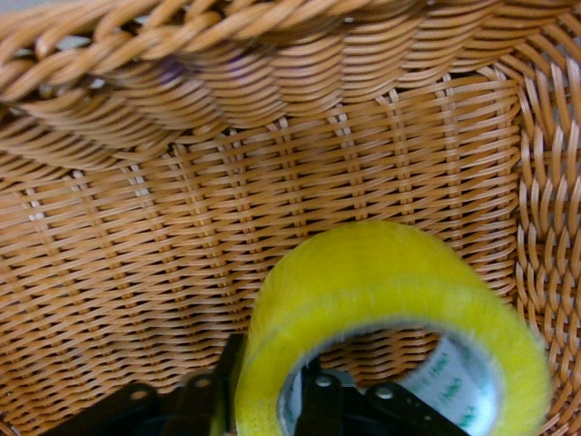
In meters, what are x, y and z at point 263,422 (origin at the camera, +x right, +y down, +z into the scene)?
(-0.011, 0.072, 0.126)

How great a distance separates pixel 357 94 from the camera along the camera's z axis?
124mm

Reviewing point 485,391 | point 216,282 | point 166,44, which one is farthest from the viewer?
point 216,282

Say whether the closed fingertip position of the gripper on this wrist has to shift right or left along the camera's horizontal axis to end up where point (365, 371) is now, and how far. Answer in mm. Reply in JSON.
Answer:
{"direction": "right", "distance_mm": 48}

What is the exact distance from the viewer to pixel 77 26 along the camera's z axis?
74 mm

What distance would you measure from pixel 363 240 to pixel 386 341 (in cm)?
7.0

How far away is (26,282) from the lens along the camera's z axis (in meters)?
0.155

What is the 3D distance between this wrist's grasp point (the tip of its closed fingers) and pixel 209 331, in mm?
33

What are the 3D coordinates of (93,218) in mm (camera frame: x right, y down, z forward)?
(-84, -1, 146)

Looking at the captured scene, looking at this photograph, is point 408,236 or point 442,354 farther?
point 442,354

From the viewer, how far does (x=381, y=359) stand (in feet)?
0.594

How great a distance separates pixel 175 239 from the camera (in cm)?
15.2

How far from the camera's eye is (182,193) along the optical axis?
5.63 inches

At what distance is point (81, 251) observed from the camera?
15.2 cm

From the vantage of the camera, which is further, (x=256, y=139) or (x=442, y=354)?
(x=442, y=354)

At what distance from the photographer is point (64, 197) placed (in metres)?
0.142

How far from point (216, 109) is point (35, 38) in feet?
0.167

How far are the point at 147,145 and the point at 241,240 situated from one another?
0.053 meters

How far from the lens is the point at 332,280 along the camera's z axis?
0.118 meters

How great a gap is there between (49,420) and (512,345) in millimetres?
224

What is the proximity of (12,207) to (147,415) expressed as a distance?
10.2 centimetres

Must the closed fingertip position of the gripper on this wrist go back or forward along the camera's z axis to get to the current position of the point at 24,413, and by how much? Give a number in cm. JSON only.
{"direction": "forward", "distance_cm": 2.2}

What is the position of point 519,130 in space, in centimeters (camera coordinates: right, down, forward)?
(9.1, -3.7, 14.0)

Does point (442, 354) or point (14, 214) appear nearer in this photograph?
point (14, 214)

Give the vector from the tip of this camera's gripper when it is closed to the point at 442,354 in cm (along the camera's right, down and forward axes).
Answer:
(8.3, 0.3, 0.7)

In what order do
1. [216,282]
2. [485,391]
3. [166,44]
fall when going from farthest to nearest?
[216,282]
[485,391]
[166,44]

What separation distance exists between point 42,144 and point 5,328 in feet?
0.348
